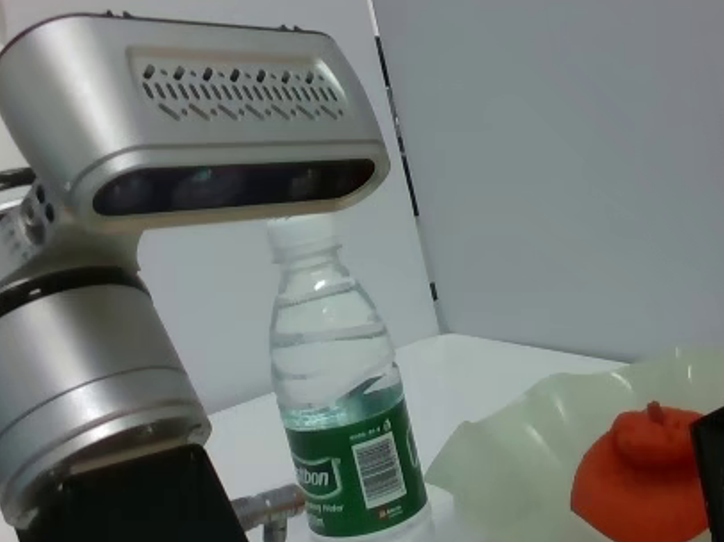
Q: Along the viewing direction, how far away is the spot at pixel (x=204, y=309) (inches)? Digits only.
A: 35.7
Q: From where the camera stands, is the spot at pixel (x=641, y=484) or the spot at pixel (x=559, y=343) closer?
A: spot at pixel (x=641, y=484)
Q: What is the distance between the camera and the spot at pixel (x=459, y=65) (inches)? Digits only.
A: 33.7
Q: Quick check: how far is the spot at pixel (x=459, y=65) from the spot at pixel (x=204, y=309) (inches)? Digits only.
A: 11.4
